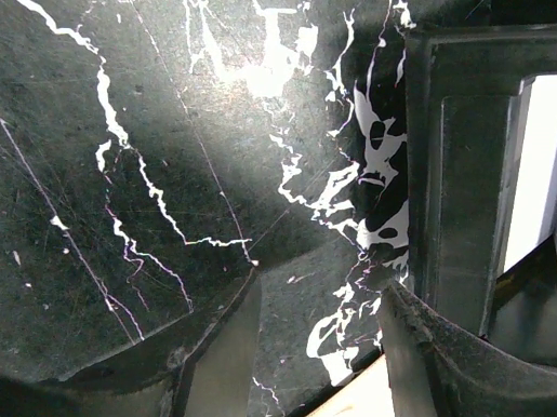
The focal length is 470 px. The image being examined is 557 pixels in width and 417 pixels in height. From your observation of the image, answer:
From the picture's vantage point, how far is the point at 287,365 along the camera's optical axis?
184 millimetres

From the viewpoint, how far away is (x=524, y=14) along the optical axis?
14.3 cm

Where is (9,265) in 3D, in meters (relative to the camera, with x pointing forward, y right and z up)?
(0.118, -0.064, -0.014)

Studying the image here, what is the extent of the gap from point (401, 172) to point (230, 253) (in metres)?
0.068

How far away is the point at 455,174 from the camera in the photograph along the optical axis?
0.125 metres

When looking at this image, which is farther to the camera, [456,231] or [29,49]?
[456,231]

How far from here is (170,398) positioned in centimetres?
6.6

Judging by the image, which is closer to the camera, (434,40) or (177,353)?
(177,353)

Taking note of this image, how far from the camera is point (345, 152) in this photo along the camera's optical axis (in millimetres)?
151

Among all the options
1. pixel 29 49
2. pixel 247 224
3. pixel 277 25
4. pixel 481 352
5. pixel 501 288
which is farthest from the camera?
pixel 501 288

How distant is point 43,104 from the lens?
10.7 centimetres

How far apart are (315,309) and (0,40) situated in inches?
4.99

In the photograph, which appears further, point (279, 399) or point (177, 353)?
point (279, 399)

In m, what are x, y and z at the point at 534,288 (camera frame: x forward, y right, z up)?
(0.174, 0.101, -0.032)

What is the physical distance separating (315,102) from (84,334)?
3.67 inches

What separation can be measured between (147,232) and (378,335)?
4.73 inches

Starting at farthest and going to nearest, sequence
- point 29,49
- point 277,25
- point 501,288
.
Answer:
point 501,288 → point 277,25 → point 29,49

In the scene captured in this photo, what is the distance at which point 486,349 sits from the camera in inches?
3.29

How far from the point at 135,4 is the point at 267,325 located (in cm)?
11.0

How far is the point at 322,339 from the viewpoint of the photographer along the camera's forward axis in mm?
187

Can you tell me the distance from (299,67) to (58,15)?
0.058 m

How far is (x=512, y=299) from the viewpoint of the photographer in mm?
171

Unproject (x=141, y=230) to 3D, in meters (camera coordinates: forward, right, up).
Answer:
(0.130, -0.037, -0.006)
